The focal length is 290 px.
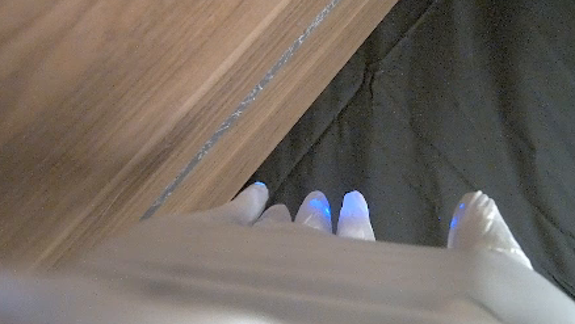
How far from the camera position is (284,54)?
327mm

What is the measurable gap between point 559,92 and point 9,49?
0.91m

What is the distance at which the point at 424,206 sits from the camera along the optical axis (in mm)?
567

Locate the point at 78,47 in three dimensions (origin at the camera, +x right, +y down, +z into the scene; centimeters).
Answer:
(-8.7, -4.4, 14.5)

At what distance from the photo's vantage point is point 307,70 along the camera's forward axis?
0.43 metres

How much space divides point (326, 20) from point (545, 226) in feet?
2.11

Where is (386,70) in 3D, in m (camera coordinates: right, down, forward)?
(0.215, -0.181, 0.616)

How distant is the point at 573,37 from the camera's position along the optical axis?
0.65 m

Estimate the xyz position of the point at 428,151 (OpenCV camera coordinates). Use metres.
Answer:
(0.303, -0.021, 0.588)

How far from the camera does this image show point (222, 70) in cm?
25.0

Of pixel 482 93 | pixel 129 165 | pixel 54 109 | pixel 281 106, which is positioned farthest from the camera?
pixel 482 93

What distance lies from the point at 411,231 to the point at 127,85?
1.755ft

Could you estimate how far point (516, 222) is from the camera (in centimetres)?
57.0

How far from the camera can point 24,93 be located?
0.14m

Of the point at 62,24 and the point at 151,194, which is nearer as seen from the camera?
the point at 62,24

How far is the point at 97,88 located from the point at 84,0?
0.140 feet

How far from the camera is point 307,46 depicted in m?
0.37

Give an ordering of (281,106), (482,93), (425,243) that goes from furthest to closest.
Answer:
(482,93)
(425,243)
(281,106)

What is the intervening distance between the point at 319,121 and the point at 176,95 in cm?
39.7

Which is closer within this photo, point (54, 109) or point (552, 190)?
point (54, 109)

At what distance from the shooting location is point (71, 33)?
0.14 metres

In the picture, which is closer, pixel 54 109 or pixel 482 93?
pixel 54 109

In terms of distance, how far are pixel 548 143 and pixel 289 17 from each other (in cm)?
69.0
